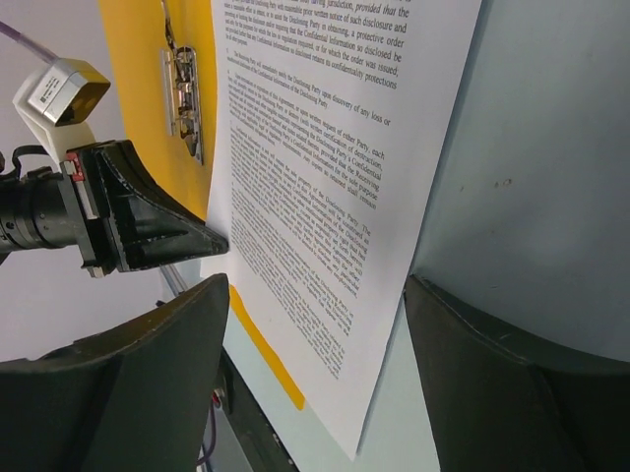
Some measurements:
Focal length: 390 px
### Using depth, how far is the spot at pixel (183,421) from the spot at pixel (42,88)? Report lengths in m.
0.248

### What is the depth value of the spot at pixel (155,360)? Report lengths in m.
0.084

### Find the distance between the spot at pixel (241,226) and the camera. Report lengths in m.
0.289

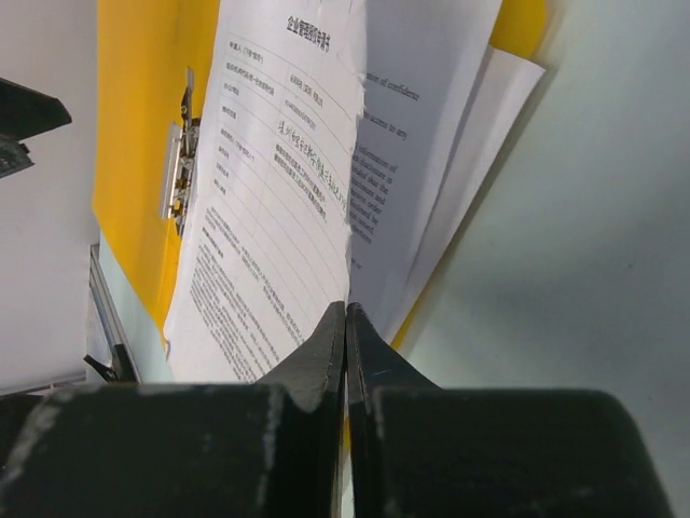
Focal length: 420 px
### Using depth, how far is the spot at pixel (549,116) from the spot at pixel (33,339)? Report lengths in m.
0.828

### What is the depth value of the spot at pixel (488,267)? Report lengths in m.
0.131

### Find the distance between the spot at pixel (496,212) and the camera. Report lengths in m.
0.128

